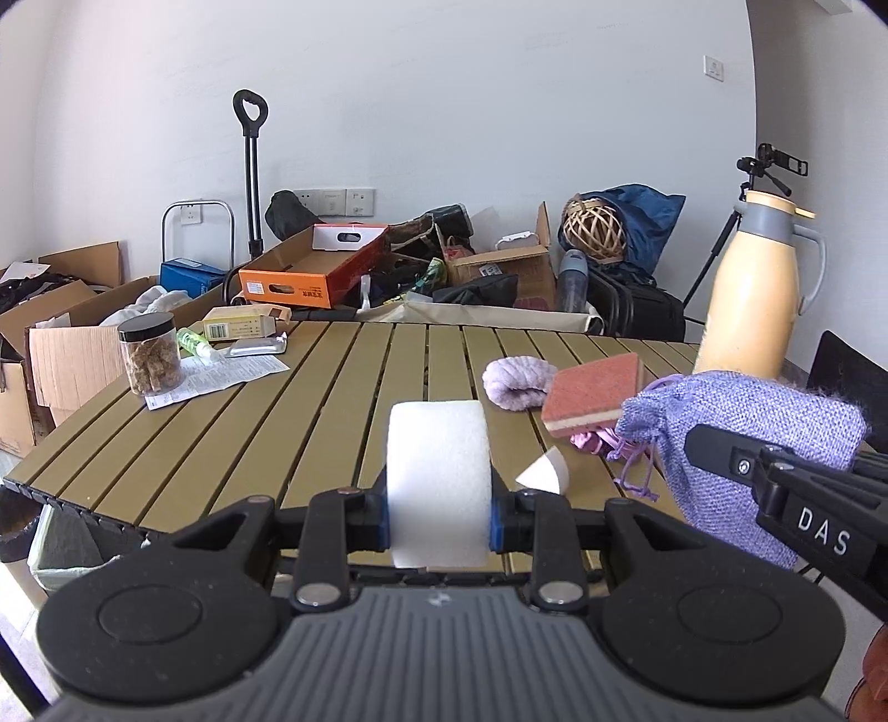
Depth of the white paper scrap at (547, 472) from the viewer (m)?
0.337 metres from the camera.

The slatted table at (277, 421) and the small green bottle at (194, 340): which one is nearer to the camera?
I'd say the slatted table.

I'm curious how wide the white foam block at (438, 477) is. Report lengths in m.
Looks like 0.029 metres.

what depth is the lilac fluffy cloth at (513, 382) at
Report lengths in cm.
46.2 centimetres from the camera.

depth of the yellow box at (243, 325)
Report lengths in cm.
Looks like 64.0 centimetres.

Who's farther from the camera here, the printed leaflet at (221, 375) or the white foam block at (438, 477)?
It's the printed leaflet.

